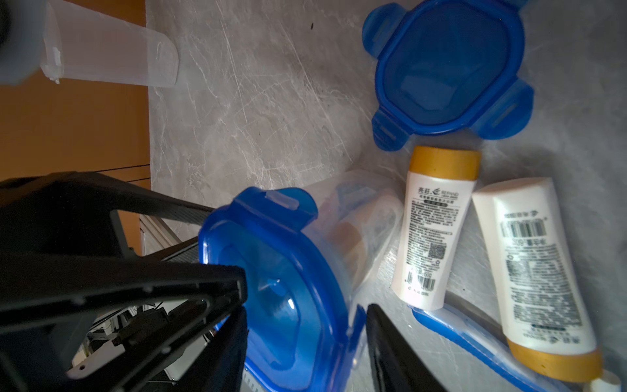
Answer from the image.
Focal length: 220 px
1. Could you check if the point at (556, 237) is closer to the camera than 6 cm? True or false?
False
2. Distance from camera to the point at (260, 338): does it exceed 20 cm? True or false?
False
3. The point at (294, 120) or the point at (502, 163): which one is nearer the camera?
The point at (502, 163)
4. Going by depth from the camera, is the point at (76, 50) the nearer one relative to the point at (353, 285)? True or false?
False
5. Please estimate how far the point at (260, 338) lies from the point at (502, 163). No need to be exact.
18 cm
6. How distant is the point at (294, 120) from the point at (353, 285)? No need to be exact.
19 cm
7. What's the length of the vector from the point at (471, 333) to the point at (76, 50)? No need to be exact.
47 cm
